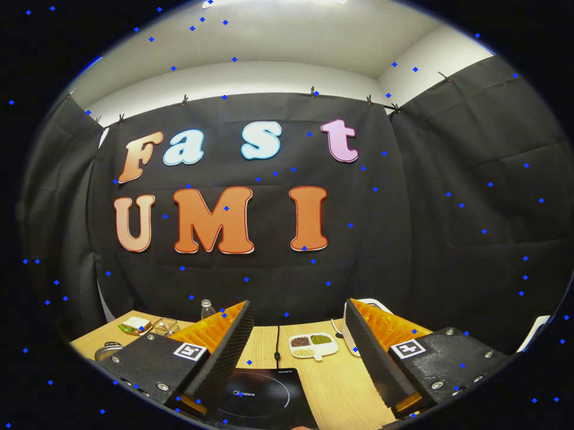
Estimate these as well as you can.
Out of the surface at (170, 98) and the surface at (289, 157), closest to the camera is the surface at (289, 157).
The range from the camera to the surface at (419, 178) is 82 cm.
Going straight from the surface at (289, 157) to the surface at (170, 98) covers 133 cm.
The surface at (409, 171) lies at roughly 88 cm from the camera.
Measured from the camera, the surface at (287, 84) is 127 cm away.
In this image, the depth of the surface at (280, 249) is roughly 82 cm.
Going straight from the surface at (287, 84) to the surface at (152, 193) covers 141 cm.
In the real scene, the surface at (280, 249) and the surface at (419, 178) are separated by 83 cm, point to point.
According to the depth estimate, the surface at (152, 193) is 74 cm from the camera.
